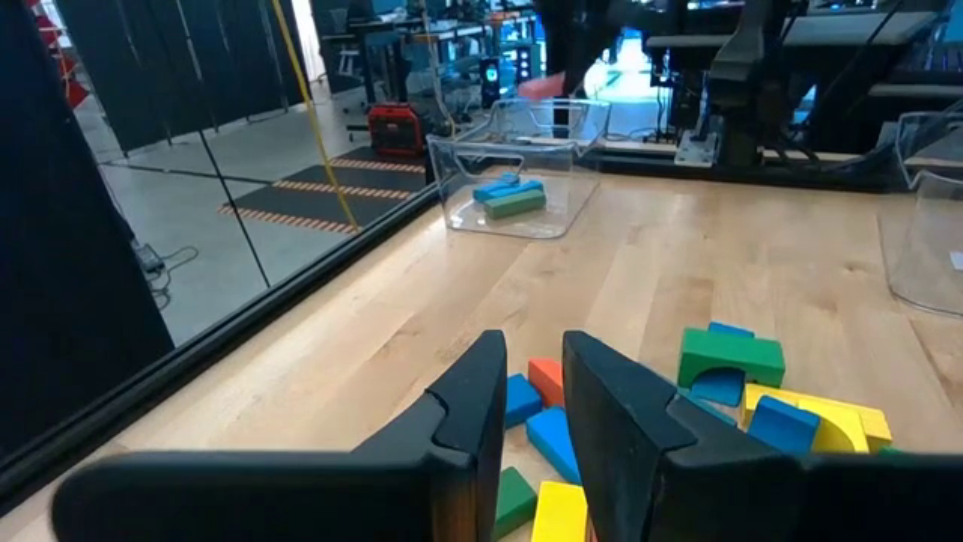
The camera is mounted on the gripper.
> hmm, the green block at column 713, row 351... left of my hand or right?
Right
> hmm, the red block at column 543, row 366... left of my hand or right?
Right
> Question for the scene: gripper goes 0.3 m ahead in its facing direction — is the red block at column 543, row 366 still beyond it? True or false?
False
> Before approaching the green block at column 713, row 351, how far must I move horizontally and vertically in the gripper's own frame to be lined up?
Right 5.3 in, down 3.8 in
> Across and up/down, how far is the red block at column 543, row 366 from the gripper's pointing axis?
Right 1.0 in, down 4.1 in
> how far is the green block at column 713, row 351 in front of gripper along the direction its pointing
~7.1 in
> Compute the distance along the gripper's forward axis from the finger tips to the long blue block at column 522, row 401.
~6.4 in
